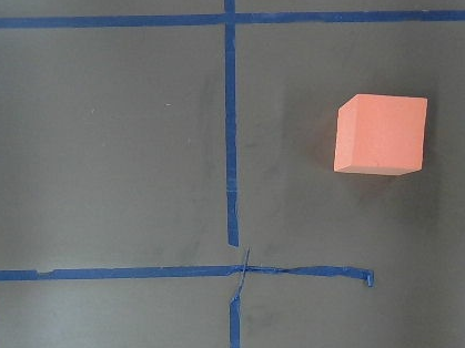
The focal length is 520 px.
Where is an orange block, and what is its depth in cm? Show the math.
Pixel: (381, 128)
Edges: (337, 132), (423, 137)
Size in pixels = sqrt((423 - 337)^2 + (137 - 132)^2) = 86 px
True size: about 7.5 cm
Distance from the camera = focal length * true size / size in pixels = 520 * 7.5 / 86 = 45.3 cm
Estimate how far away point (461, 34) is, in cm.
48.7
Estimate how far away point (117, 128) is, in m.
0.49
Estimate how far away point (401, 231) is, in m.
0.50
